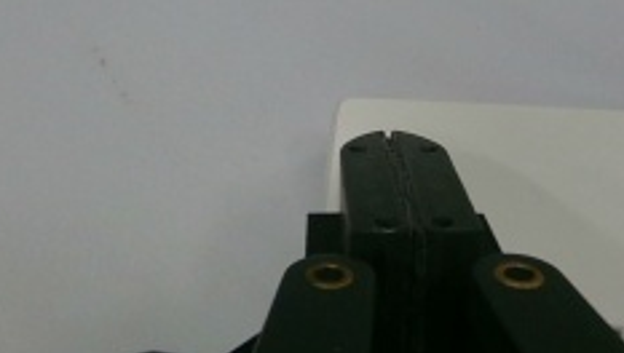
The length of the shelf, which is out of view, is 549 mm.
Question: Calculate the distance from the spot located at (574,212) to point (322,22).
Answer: 3.7 in

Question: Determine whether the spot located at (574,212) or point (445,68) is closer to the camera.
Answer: the spot located at (574,212)

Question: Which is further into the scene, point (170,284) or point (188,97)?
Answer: point (188,97)

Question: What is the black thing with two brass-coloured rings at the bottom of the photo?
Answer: A robot gripper

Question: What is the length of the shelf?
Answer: 549 mm

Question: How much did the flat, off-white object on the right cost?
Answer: I can't tell its price from the photo.

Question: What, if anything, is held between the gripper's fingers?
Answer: Nothing visible

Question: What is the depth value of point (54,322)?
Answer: 5.3 in

